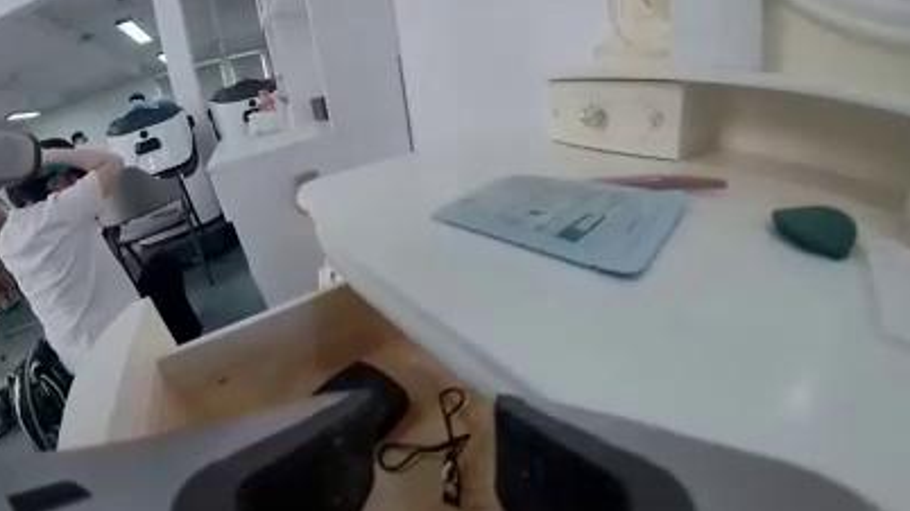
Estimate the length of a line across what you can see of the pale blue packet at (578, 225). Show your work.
Actual span ≈ 15.3 cm
Edge pixels: (438, 211), (668, 234)
Span in the image = √((668 - 438)² + (234 - 211)²) = 231 px
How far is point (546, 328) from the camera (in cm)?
13.4
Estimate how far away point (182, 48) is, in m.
2.10
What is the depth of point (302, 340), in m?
0.28
